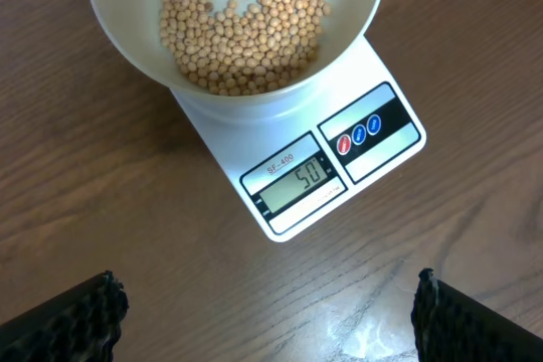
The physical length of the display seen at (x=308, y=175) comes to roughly 5.1 cm.
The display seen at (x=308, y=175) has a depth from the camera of 25.4 cm.
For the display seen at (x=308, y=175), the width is 1.9 cm.
